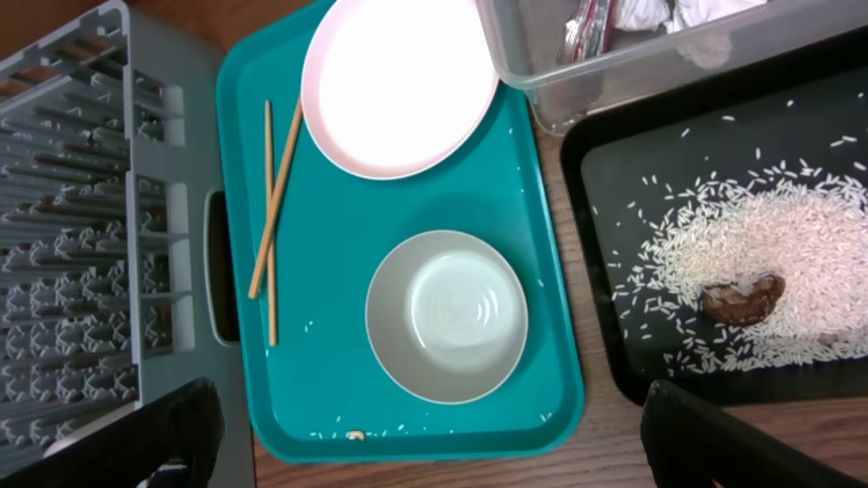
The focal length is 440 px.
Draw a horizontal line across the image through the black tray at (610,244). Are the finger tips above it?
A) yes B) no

B

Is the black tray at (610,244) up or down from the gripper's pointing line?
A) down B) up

A

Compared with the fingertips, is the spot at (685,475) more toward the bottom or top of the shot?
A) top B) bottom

B

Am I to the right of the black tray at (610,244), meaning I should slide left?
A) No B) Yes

A

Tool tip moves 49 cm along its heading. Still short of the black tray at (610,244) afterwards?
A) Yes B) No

B

